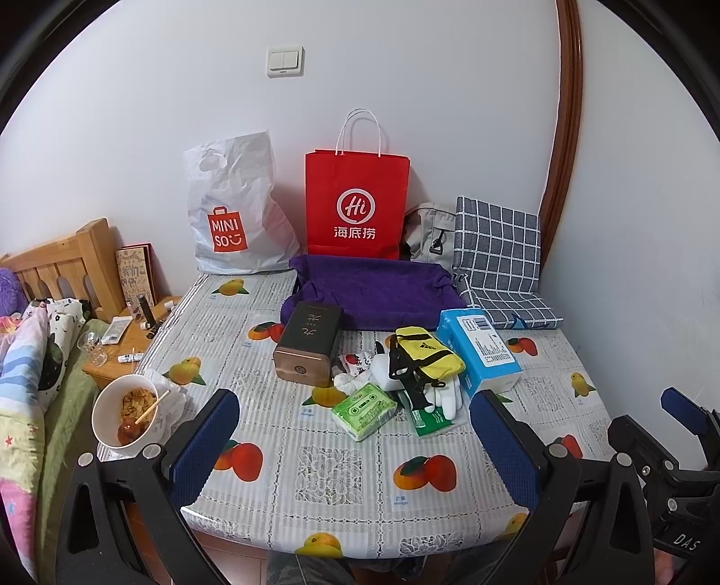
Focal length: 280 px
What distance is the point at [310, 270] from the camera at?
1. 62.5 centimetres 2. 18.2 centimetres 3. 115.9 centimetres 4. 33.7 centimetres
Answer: 1. 62.5 centimetres
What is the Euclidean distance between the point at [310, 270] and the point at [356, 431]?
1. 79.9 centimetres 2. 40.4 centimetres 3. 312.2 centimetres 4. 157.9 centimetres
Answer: 2. 40.4 centimetres
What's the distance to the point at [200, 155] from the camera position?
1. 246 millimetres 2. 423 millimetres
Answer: 2. 423 millimetres
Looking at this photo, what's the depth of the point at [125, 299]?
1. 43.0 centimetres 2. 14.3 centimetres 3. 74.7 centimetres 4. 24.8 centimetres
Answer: 3. 74.7 centimetres
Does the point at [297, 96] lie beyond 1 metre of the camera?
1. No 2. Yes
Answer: 1. No
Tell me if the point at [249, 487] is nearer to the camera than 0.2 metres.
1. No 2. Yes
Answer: 1. No
